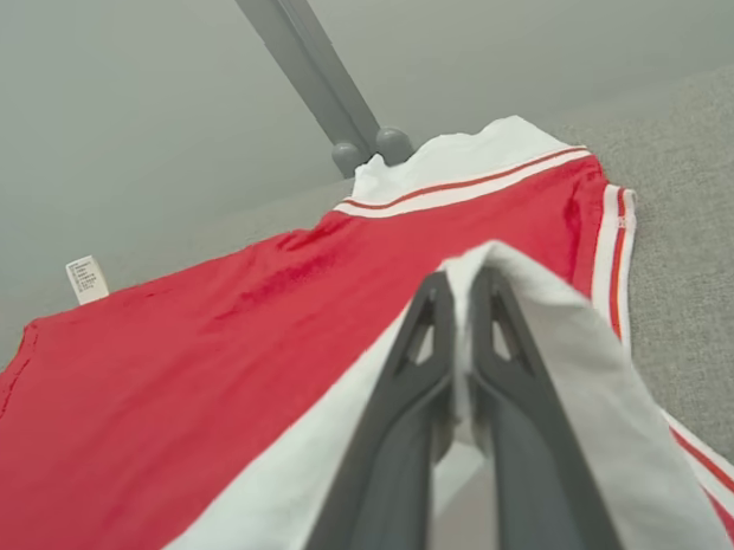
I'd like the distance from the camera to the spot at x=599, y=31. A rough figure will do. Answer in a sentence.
The spot at x=599, y=31 appears at a camera distance of 57 cm.

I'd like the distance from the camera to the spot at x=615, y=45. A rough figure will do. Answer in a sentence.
The spot at x=615, y=45 appears at a camera distance of 58 cm.

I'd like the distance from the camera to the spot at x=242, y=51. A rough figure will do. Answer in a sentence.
The spot at x=242, y=51 appears at a camera distance of 69 cm.

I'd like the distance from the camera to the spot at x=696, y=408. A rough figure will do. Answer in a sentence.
The spot at x=696, y=408 appears at a camera distance of 19 cm.

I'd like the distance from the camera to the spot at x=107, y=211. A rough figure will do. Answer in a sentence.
The spot at x=107, y=211 appears at a camera distance of 95 cm.

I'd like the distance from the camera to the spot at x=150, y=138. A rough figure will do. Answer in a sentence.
The spot at x=150, y=138 appears at a camera distance of 82 cm.

